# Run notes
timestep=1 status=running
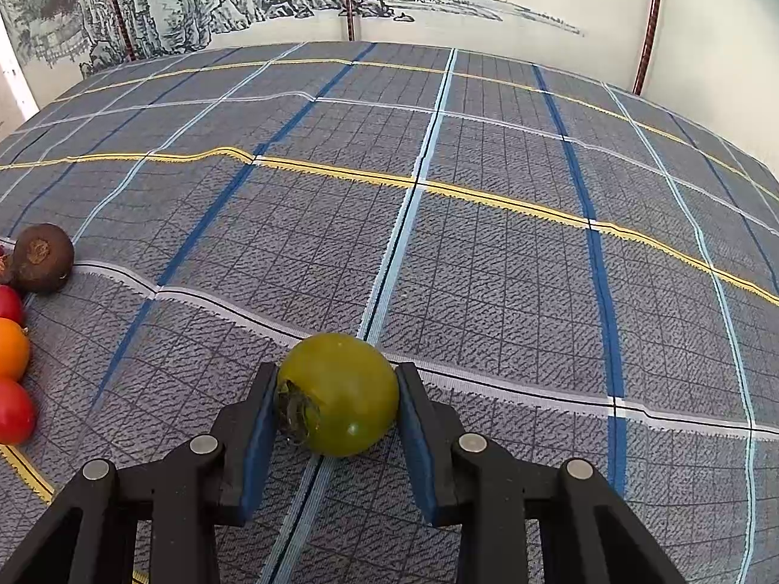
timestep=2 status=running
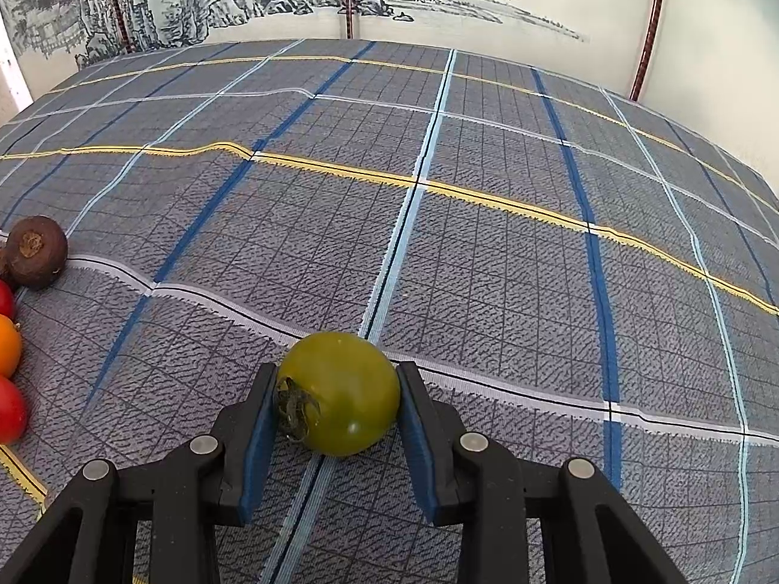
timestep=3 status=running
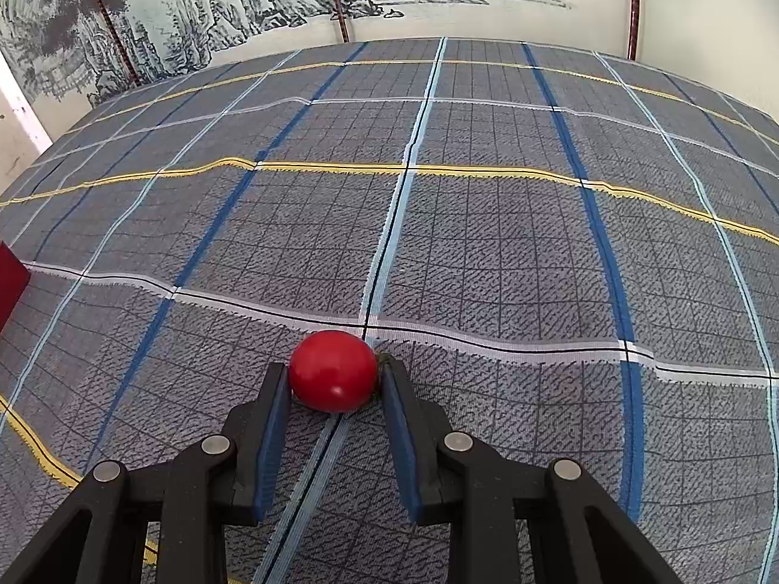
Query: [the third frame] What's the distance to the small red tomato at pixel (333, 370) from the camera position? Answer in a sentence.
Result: The depth is 4.3 inches.
